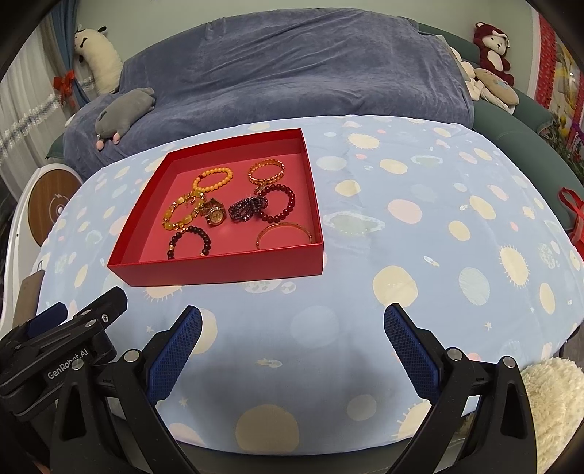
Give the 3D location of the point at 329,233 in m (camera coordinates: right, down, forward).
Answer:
(0.040, -0.014, 0.253)

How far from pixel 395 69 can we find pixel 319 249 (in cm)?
128.5

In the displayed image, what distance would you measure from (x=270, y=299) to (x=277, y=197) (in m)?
0.14

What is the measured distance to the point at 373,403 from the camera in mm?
141

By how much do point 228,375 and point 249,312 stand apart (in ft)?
0.21

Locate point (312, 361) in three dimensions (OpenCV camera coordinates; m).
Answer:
(0.016, 0.096, 0.170)

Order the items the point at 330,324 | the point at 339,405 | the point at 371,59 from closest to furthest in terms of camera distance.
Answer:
the point at 339,405 < the point at 330,324 < the point at 371,59

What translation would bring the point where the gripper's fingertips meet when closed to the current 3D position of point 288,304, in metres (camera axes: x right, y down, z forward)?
(-0.005, 0.018, 0.076)

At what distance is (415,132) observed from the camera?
1.339 feet

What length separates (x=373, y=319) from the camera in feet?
0.61

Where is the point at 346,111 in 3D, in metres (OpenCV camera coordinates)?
(0.220, -0.553, 0.797)

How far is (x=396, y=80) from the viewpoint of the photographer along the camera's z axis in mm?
828

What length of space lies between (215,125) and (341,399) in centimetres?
97.3

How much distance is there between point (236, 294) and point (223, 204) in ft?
0.47

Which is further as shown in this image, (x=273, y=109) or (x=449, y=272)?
(x=273, y=109)

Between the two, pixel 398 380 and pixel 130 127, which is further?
pixel 130 127

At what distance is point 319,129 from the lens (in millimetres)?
425

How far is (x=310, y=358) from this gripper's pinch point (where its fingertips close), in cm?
7.3

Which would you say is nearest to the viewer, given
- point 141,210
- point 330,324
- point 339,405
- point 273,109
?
point 339,405

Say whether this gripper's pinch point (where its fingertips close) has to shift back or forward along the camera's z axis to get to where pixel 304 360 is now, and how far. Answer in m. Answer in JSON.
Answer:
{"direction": "forward", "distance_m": 0.043}

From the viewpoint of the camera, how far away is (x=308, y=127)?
43.8 centimetres

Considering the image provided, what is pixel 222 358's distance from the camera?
0.18m

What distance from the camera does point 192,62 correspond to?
927mm

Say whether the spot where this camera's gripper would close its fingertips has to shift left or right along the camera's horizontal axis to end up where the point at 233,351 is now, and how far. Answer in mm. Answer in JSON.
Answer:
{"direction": "left", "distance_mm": 54}

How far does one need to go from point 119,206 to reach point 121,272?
0.743 ft

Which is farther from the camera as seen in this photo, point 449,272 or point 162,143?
point 162,143

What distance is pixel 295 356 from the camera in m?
0.17
